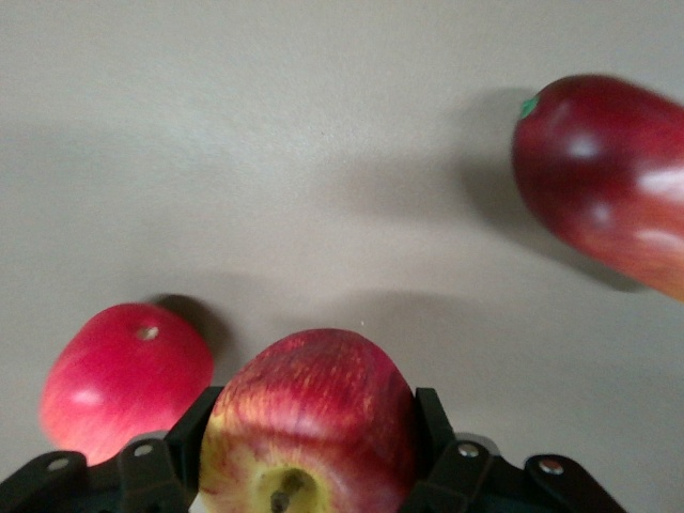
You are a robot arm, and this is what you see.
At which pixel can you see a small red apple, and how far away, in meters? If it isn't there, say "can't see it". [310, 422], 0.113 m
